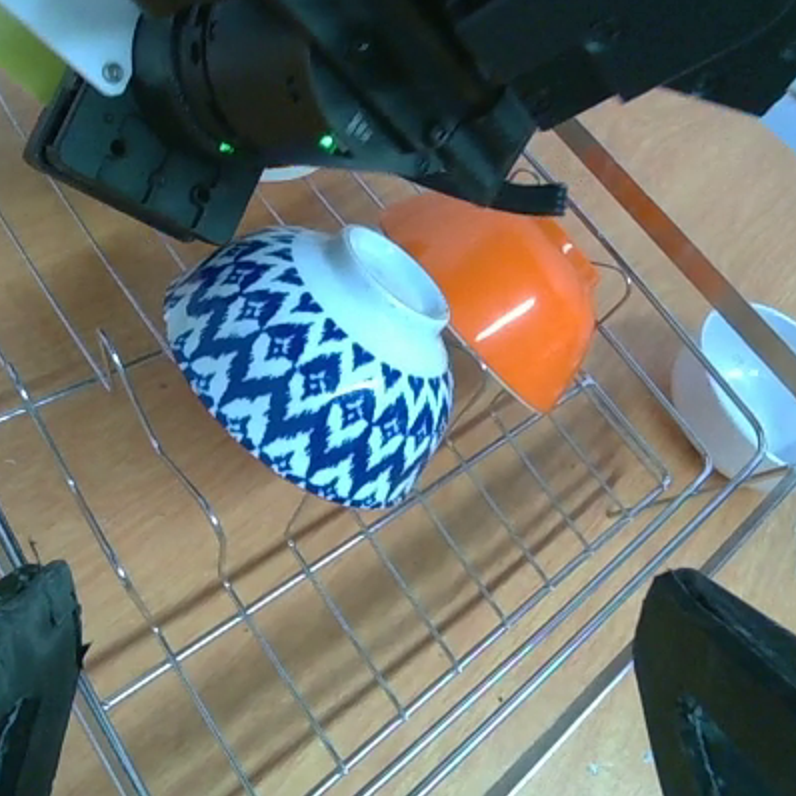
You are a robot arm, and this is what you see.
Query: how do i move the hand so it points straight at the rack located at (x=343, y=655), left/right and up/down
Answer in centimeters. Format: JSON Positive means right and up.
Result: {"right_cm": -0.7, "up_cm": -18.1}
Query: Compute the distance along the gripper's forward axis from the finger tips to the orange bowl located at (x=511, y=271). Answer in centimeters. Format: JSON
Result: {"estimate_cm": 22.2}
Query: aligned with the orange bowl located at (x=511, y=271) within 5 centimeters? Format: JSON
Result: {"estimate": false}
